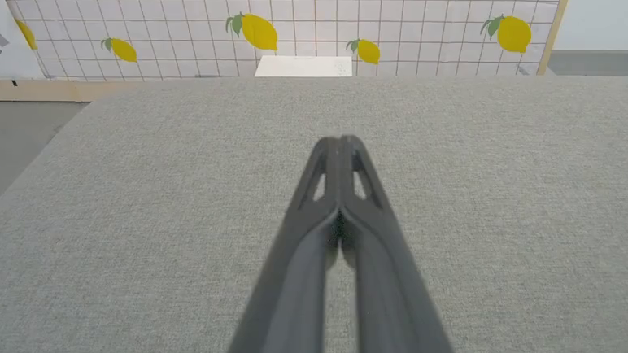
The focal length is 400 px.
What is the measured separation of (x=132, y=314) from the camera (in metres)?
0.226

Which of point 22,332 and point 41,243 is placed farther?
point 41,243

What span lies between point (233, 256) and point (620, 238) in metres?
0.230

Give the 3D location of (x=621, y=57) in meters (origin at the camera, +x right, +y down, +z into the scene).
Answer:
(0.808, -0.309, 0.980)

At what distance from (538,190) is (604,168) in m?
0.062

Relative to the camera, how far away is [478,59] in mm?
843

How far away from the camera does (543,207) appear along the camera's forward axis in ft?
0.848

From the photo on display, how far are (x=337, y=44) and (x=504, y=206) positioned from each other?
659 mm

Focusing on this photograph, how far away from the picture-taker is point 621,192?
264 mm

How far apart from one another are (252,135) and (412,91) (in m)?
0.161

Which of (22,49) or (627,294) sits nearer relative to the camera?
(627,294)

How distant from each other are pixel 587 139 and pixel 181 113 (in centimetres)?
34.9

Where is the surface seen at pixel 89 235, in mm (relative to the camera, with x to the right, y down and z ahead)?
(-147, 38, 269)

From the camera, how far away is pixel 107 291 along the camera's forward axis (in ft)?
0.777

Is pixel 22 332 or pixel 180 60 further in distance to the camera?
pixel 180 60

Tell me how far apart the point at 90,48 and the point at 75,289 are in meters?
0.820

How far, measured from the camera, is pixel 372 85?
1.276 feet

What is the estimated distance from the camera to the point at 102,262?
25.2cm

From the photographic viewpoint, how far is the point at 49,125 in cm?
92.8

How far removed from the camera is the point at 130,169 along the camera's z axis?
1.034ft

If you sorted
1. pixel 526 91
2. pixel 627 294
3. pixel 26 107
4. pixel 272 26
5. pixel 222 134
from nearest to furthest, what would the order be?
pixel 627 294 → pixel 222 134 → pixel 526 91 → pixel 272 26 → pixel 26 107

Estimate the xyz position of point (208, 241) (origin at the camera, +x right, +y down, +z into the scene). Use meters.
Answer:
(-0.065, 0.039, 0.256)

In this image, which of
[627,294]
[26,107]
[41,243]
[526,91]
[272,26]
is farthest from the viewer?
[26,107]
